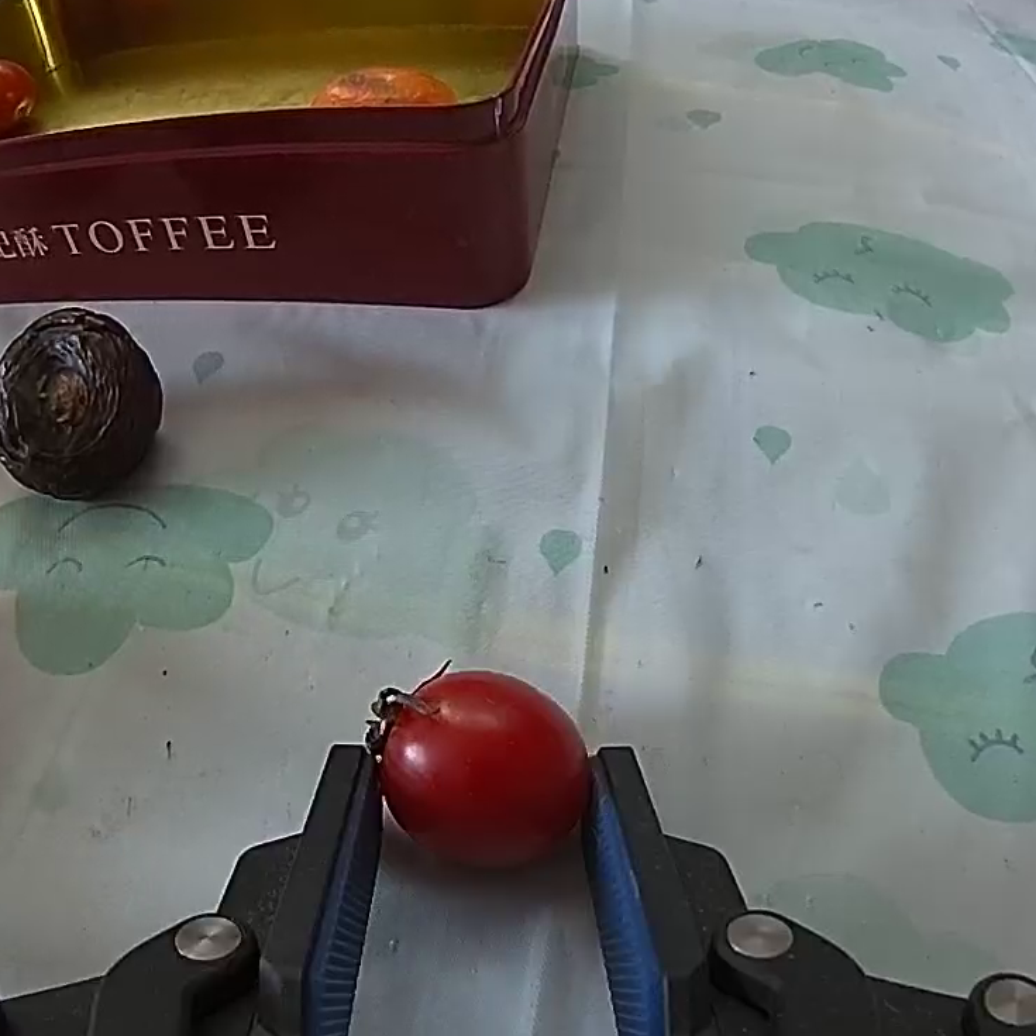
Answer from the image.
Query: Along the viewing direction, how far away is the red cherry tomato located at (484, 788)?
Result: 10.7 centimeters
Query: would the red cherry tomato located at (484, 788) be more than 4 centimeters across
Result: Nope
